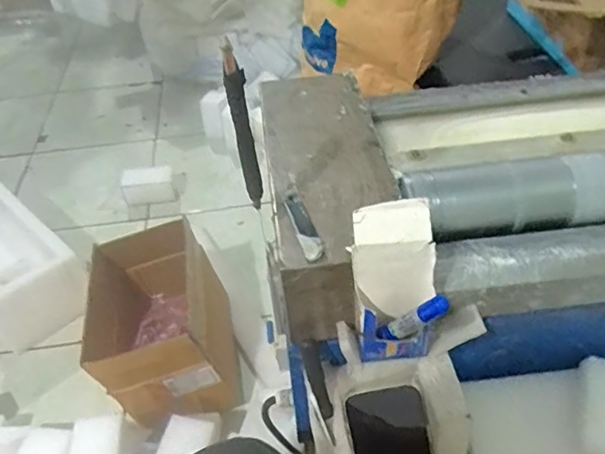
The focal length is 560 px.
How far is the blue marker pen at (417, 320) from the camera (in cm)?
49.5
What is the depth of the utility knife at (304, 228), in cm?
53.6
